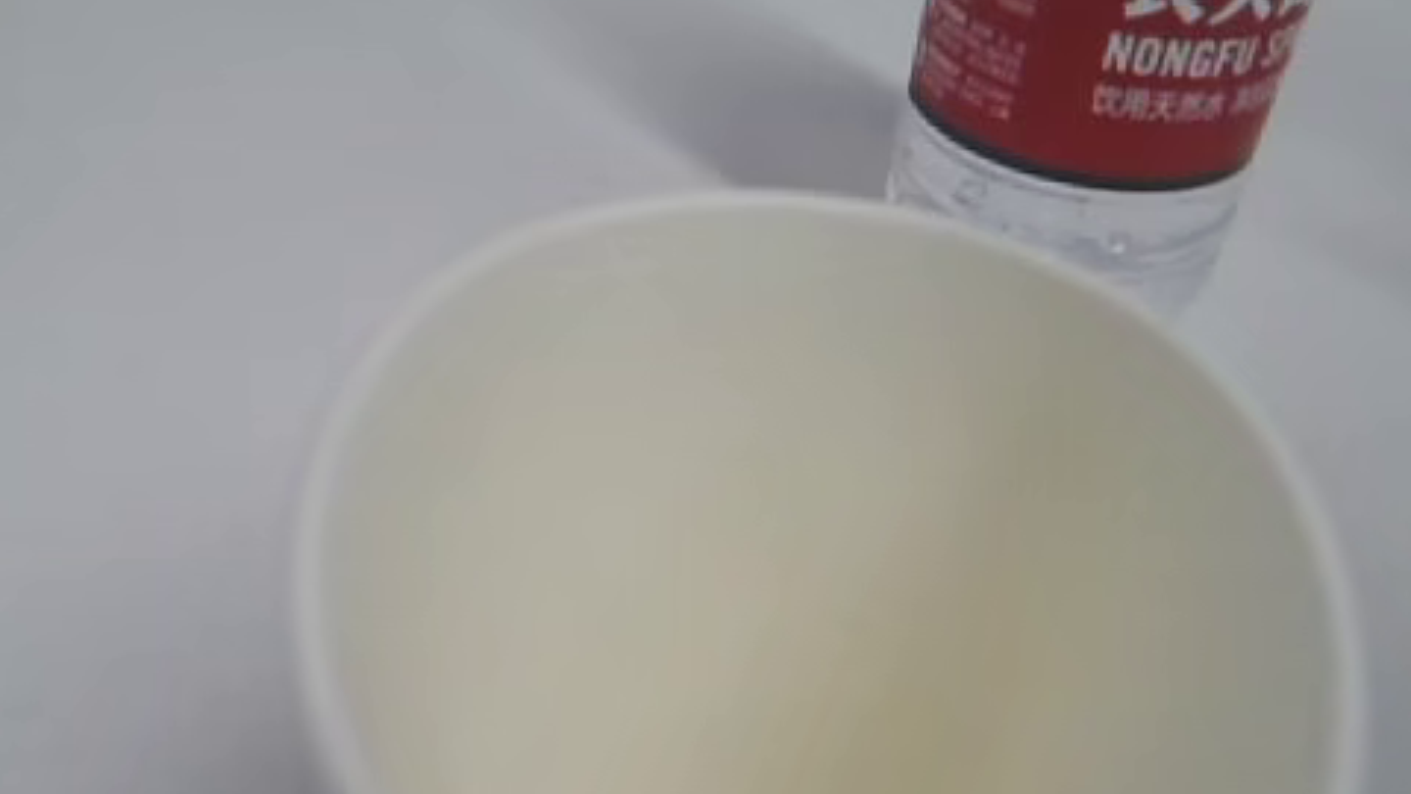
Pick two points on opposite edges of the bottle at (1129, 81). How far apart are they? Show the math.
Physical span: about 4.9 cm
Edge pixels: (928, 6), (1258, 129)
Apparent span = sqrt((1258 - 928)^2 + (129 - 6)^2) = 352 px
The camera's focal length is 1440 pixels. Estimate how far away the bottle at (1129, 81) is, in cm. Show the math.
Depth = focal length * physical span / apparent span = 1440 * 4.9 / 352 = 20.0 cm
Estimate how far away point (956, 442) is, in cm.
10.9
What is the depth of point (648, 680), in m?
0.130
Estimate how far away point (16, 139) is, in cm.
27.8
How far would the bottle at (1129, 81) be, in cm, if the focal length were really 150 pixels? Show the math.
Depth = focal length * physical span / apparent span = 150 * 4.9 / 352 = 2.1 cm
